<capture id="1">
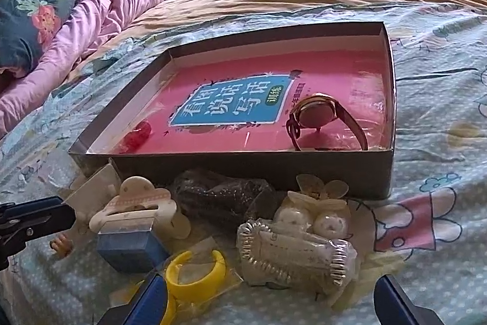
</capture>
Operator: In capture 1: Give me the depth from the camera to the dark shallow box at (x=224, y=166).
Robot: 19.7 cm
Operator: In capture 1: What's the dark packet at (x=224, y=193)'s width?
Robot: 3.2 cm
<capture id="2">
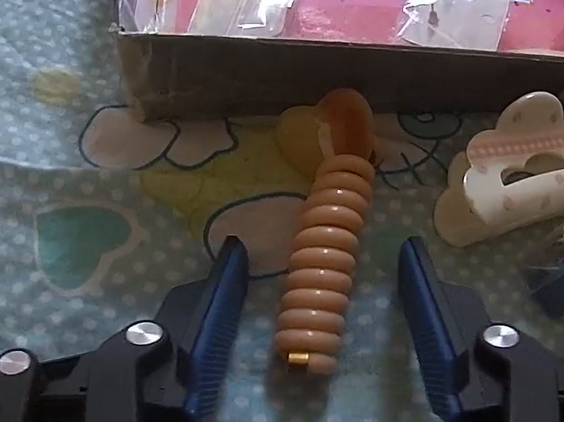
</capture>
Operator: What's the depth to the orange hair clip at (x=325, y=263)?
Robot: 11.2 cm
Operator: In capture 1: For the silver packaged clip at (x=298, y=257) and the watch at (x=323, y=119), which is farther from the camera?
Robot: the watch
